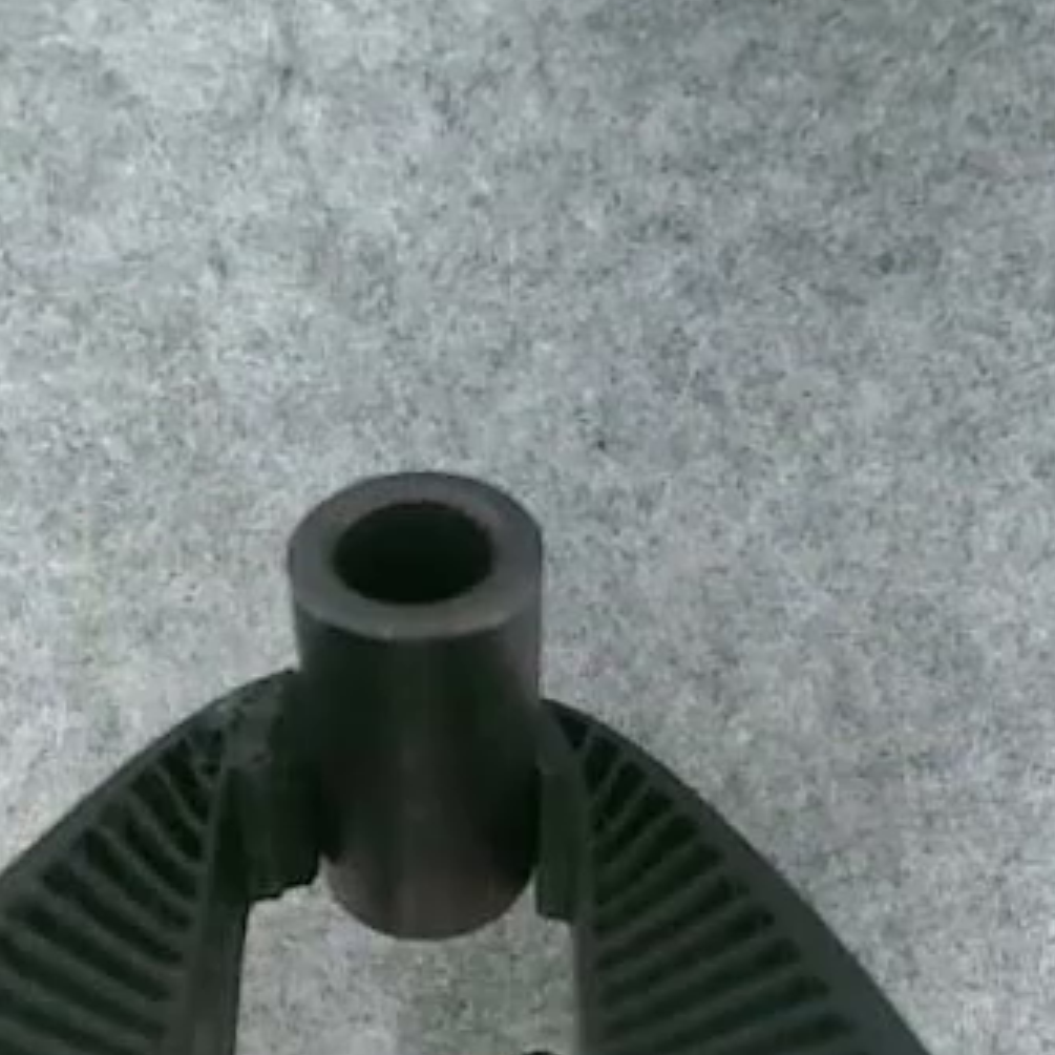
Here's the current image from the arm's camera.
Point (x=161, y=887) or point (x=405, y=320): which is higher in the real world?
Point (x=161, y=887)
